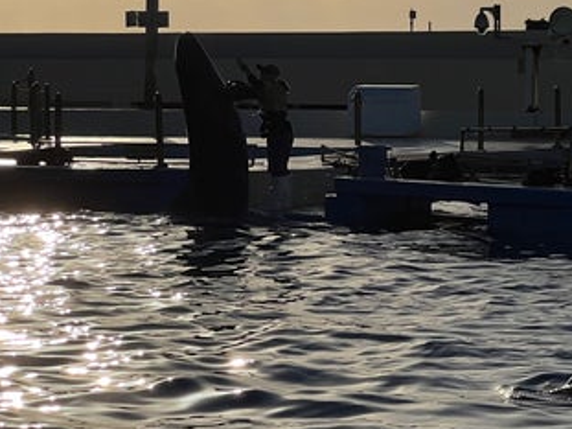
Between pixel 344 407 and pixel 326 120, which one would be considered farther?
pixel 326 120

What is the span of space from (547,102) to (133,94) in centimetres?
1167

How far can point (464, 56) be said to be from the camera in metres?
53.1

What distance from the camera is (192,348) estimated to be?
1463cm

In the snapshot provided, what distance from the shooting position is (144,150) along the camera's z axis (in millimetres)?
30957

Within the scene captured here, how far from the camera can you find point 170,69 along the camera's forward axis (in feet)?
180

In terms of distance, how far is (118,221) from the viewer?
2559 cm

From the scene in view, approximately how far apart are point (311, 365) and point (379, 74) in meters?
39.8

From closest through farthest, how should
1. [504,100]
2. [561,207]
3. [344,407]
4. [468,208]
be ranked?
[344,407]
[561,207]
[468,208]
[504,100]

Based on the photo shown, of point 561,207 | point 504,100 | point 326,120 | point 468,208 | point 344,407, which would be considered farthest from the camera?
point 504,100

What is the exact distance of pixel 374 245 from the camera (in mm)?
22827

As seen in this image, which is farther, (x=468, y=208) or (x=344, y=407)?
(x=468, y=208)

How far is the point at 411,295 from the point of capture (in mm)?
18005

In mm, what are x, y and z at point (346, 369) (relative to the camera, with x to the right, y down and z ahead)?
(378, 964, 13633)

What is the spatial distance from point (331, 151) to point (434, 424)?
65.5 ft

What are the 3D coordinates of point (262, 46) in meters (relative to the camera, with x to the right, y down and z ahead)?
(-0.61, -4.27, 55.86)

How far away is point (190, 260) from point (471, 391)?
8657 millimetres

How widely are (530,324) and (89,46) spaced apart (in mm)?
42792

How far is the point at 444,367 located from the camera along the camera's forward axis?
1362cm

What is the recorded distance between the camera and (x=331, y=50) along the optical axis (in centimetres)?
5506

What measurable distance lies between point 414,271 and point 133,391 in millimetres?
7662

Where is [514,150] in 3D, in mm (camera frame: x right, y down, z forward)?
(3470, -980, 33150)

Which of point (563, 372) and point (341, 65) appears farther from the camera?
point (341, 65)
